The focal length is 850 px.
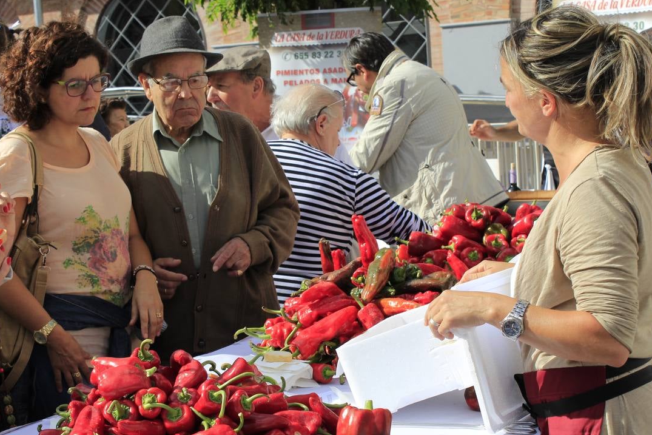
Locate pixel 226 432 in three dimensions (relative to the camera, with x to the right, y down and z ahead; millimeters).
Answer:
(-206, 444, 1735)

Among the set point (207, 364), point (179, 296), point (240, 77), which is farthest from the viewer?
point (240, 77)

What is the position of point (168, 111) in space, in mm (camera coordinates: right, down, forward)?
(-634, -428, 3398)

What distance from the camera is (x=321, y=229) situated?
389cm

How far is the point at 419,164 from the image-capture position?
18.0 feet

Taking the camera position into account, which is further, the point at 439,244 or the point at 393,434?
the point at 439,244

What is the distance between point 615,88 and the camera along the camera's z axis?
6.54 feet

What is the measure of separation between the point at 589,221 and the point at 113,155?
200cm

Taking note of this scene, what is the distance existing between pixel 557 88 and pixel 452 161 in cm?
340

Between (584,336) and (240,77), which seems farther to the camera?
(240,77)

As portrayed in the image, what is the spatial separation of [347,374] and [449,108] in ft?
11.1

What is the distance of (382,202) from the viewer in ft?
13.0

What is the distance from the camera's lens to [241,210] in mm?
3412

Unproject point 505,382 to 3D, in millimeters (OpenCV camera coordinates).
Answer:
(484, 445, 2288)

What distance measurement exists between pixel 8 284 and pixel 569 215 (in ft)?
5.90

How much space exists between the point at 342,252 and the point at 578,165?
135cm

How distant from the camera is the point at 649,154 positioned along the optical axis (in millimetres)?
2045

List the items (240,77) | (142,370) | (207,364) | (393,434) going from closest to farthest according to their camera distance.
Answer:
(142,370), (393,434), (207,364), (240,77)

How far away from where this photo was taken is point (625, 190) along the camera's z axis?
1.98m

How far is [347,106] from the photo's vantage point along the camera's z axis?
8.26m

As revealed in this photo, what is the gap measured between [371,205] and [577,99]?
195 centimetres

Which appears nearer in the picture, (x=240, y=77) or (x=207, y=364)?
(x=207, y=364)

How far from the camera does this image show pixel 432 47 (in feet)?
41.8
